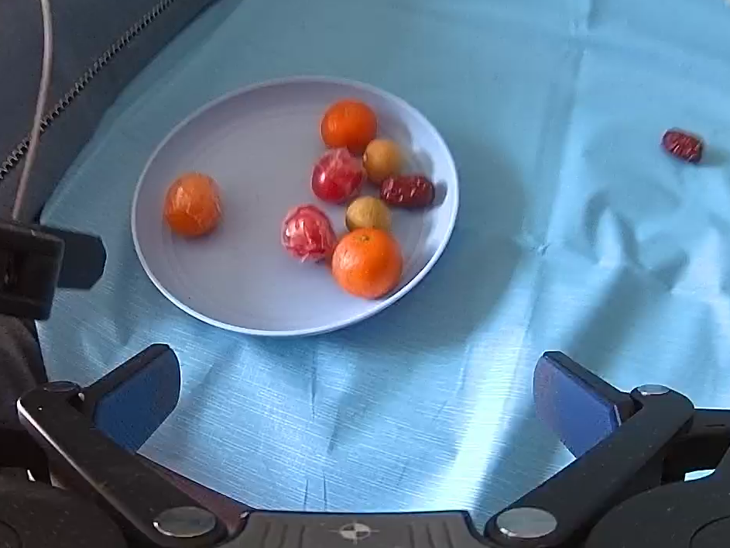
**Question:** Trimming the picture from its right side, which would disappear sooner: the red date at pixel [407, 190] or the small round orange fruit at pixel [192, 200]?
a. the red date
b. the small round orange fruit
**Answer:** a

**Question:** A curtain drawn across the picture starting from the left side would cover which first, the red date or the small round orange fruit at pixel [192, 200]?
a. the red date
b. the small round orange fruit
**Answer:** b

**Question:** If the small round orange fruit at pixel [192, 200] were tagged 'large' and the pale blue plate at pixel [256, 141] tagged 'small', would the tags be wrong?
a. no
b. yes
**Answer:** b

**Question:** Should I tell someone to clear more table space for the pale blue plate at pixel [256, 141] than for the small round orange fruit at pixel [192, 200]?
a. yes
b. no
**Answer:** a

